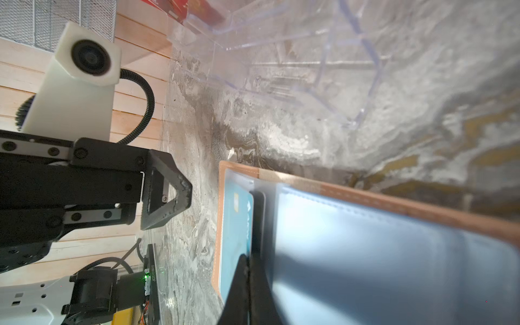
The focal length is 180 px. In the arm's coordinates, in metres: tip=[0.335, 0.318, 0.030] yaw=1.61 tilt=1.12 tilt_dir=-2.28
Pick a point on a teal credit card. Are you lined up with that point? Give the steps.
Teal credit card: pixel (237, 218)
Going straight down, the gripper lands at: (268, 260)
Error right in the image ~ -0.029 m
Error up in the image ~ 0.019 m
Image right, in the arm's axes = (cos(yaw), sin(yaw)) = (cos(1.61), sin(1.61)) = (-0.039, 0.999)
Image up, in the arm's axes = (-sin(yaw), cos(yaw)) = (-0.999, -0.039)
Move = error right * image right + error up * image up = -0.029 * (-0.039, 0.999) + 0.019 * (-0.999, -0.039) = (-0.018, -0.030) m
Target = tip + move = (0.335, 0.318) + (-0.018, -0.030) = (0.317, 0.288) m
Distance to move = sqrt((-0.018)**2 + (-0.030)**2) = 0.035 m
Lined up (within 0.02 m)? 0.035 >= 0.02, so no
